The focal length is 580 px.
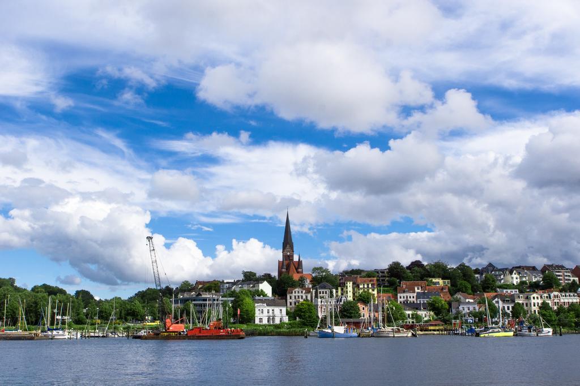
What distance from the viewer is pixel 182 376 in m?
59.0

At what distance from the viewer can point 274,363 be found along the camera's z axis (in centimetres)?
7006

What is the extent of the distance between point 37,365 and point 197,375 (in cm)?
2392

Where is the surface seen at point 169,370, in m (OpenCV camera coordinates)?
(-13.53, 19.96, 64.88)

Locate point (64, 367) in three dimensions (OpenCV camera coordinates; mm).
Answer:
(-26530, 20590, 68000)

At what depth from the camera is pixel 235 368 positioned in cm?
6562

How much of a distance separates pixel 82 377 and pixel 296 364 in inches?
940

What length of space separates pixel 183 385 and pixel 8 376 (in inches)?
812

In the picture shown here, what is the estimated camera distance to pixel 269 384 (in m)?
52.4

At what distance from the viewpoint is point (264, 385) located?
51781 millimetres

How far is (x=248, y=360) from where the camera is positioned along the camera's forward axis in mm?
75250

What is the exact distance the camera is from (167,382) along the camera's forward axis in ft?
178

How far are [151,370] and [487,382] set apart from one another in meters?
36.1

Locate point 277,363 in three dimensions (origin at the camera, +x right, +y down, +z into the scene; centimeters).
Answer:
(-156, 2085, 7069)

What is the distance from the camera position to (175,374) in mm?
60219

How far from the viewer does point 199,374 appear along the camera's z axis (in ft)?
196

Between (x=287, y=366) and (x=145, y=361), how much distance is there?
21074mm
